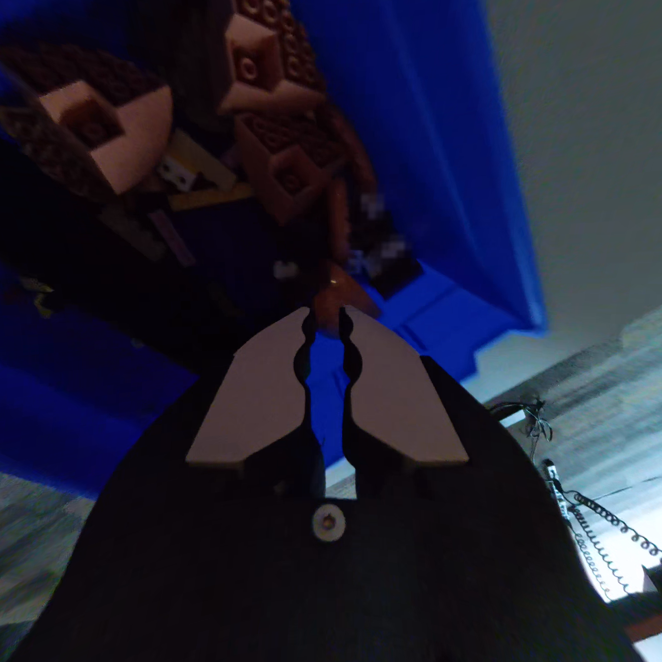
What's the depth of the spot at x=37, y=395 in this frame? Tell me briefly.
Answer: 18.6 cm.
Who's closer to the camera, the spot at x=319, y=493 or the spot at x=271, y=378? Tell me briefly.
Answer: That's the spot at x=271, y=378.
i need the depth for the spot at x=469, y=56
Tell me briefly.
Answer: 6.9 cm.
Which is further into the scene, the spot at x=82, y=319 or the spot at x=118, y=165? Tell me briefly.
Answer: The spot at x=82, y=319 is deeper.
